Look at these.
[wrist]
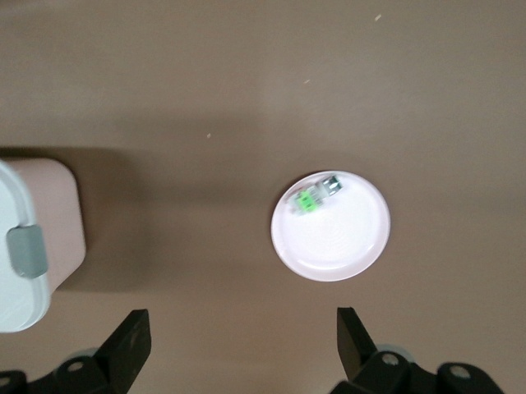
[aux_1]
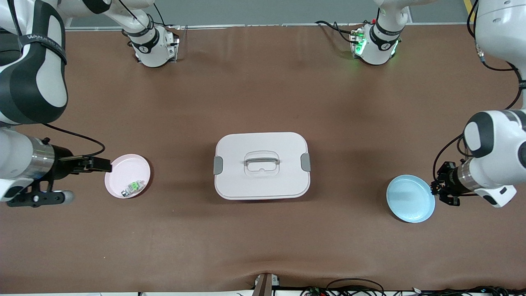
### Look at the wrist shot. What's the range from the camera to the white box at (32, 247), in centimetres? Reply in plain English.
Estimated at 38.3 cm.

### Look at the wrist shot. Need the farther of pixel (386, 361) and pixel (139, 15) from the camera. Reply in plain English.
Pixel (139, 15) sits farther back.

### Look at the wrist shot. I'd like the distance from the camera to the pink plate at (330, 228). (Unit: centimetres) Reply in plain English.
51.9 cm or so.

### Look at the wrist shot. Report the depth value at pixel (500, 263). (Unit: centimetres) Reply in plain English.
Pixel (500, 263) sits about 52.3 cm away.

